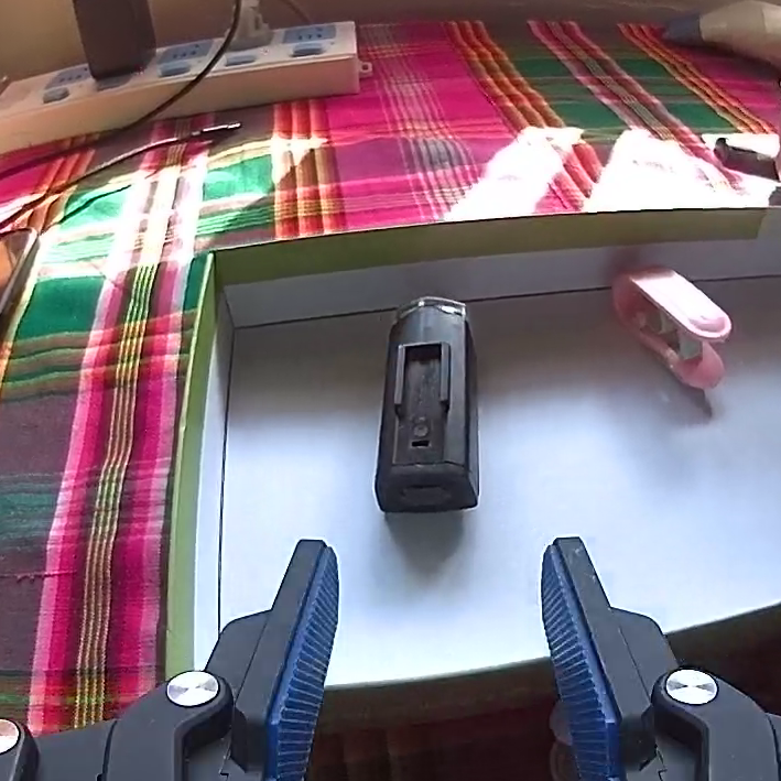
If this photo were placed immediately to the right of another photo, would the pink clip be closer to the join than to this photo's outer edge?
No
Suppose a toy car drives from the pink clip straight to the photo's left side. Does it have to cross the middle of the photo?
Yes
